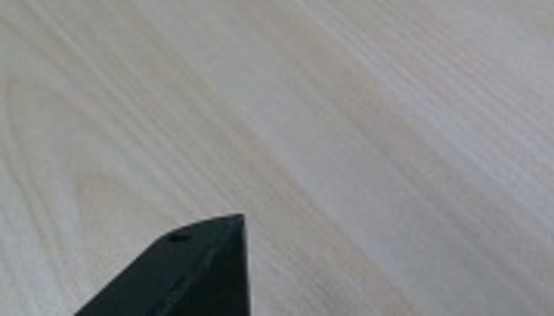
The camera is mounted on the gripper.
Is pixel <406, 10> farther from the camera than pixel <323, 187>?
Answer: yep
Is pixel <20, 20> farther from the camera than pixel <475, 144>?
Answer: yep
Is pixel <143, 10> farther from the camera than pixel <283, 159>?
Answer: yep
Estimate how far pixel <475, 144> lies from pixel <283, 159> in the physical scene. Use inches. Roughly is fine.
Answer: The distance of pixel <283, 159> from pixel <475, 144> is about 2 inches.
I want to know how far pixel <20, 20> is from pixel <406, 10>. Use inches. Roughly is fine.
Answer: The distance separating pixel <20, 20> and pixel <406, 10> is roughly 4 inches.
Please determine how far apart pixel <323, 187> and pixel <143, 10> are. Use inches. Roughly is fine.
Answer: The distance from pixel <323, 187> to pixel <143, 10> is 3 inches.
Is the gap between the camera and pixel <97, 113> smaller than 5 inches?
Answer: nope
